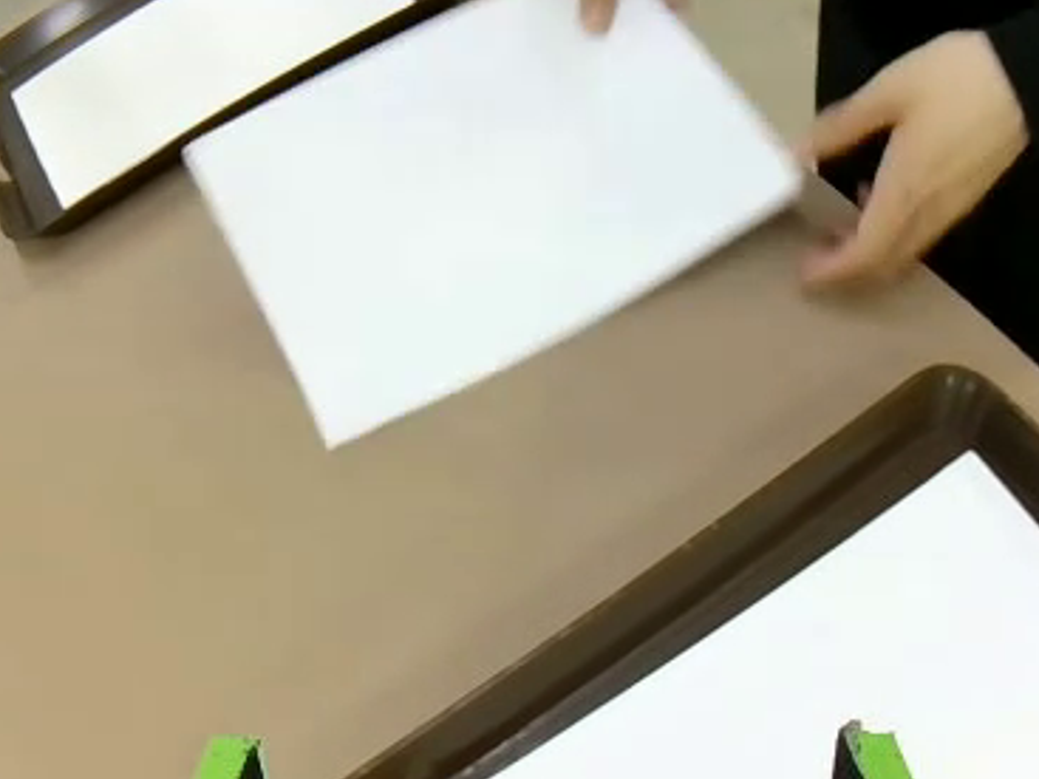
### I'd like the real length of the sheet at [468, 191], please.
11.5 in

